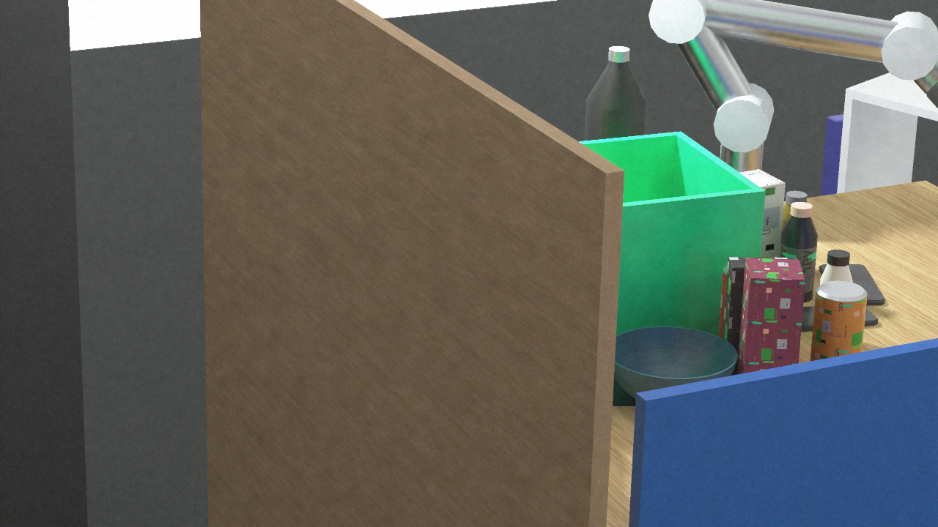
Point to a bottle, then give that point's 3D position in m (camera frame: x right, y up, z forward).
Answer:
[801,243], at (0.465, 0.028, 3.380)

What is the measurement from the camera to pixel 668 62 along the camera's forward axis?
25.173 ft

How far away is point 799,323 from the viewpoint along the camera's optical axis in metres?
3.020

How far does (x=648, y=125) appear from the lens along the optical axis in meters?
7.068

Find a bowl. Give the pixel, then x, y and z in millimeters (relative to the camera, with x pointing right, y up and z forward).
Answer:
(670, 358), at (262, -124, 3152)

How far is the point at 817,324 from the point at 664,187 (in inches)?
15.01

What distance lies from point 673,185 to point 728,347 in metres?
0.393

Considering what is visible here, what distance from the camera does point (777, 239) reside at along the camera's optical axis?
343.2 centimetres

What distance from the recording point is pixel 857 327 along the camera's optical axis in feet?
10.267

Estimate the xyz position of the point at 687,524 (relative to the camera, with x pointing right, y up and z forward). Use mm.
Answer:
(224, -267, 2471)

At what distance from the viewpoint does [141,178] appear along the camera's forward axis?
21.406ft

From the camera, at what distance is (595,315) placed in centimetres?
233.9

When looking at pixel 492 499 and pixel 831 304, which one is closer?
pixel 492 499

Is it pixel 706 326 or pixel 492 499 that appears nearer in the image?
pixel 492 499

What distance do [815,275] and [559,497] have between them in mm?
1146

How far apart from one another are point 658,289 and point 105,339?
8.407 feet

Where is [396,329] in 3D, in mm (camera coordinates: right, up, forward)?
(-84, -77, 2800)

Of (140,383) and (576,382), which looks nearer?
(576,382)

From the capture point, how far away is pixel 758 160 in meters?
3.620
